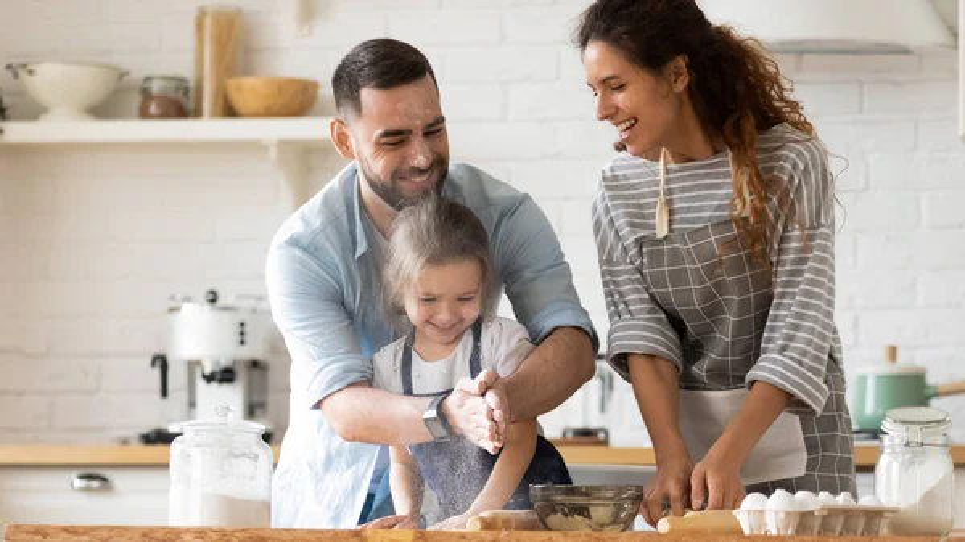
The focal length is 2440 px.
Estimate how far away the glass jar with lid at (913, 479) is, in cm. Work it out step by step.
Edge pixels: (914, 406), (913, 535)
Physical size ≈ 13.8 cm
Size in the image = sqrt((914 - 913)^2 + (535 - 406)^2) = 129 px
Depth = focal length * physical size / size in the image = 2440 * 13.8 / 129 = 261.0 cm
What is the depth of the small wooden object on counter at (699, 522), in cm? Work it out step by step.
Edge pixels: (657, 524), (740, 524)
Physical size ≈ 8.4 cm
Size in the image = 740 - 657 = 83 px
Depth = focal length * physical size / size in the image = 2440 * 8.4 / 83 = 246.9 cm
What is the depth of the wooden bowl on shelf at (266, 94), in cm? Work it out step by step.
Edge pixels: (226, 96), (318, 96)
Physical size ≈ 19.7 cm
Size in the image = 318 - 226 = 92 px
Depth = focal length * physical size / size in the image = 2440 * 19.7 / 92 = 522.5 cm
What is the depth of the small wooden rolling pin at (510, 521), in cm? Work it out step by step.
Edge pixels: (466, 525), (543, 525)
Physical size ≈ 8.2 cm
Size in the image = 543 - 466 = 77 px
Depth = focal length * physical size / size in the image = 2440 * 8.2 / 77 = 259.8 cm
